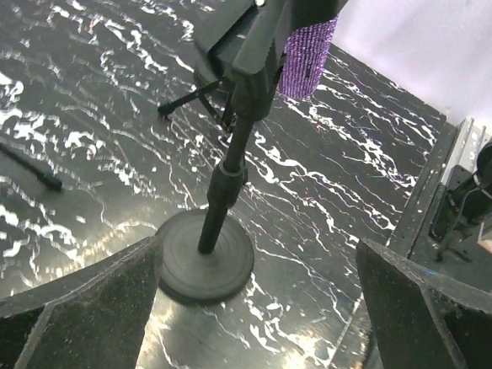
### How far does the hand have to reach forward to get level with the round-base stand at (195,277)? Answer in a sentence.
It's 71 millimeters.

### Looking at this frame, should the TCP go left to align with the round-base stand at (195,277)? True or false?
True.

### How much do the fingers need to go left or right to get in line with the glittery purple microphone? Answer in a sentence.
It comes to 29 millimeters right.

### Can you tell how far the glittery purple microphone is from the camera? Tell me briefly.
Close to 204 millimeters.

